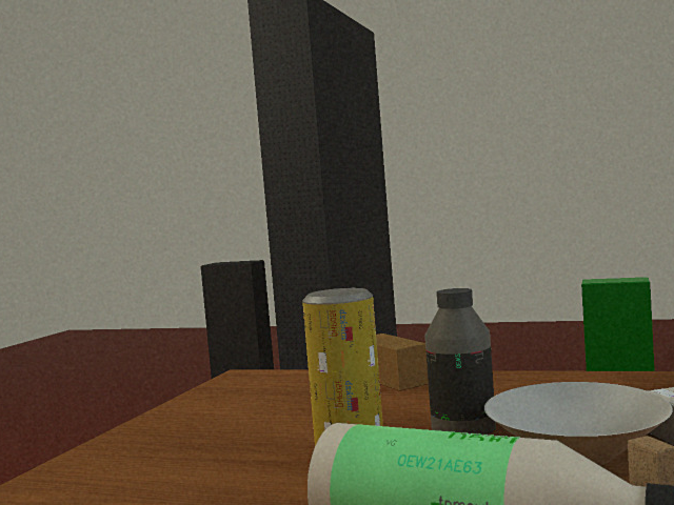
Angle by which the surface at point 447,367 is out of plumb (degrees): 0 deg
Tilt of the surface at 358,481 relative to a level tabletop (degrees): 67 deg
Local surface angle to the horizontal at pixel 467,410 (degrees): 90 deg
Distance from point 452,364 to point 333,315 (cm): 12.6 centimeters
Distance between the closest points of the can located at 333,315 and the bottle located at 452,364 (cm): 6.2 centimeters
